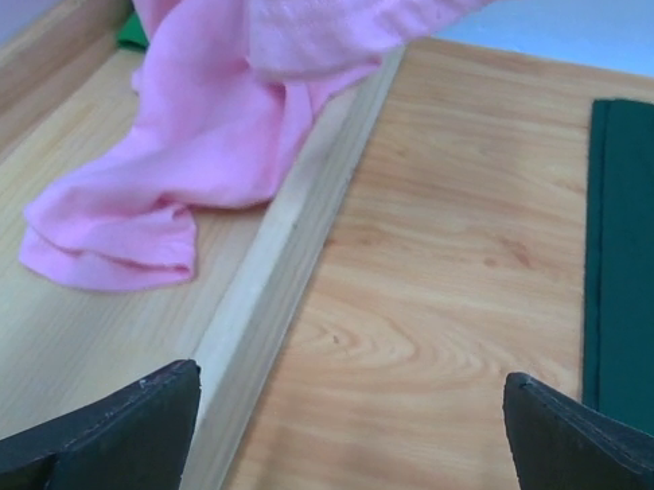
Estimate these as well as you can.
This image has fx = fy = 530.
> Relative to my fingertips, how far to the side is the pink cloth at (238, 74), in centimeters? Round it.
left 8 cm
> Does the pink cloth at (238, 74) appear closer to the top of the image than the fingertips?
yes
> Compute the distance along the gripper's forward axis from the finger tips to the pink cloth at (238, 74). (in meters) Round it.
~0.26 m
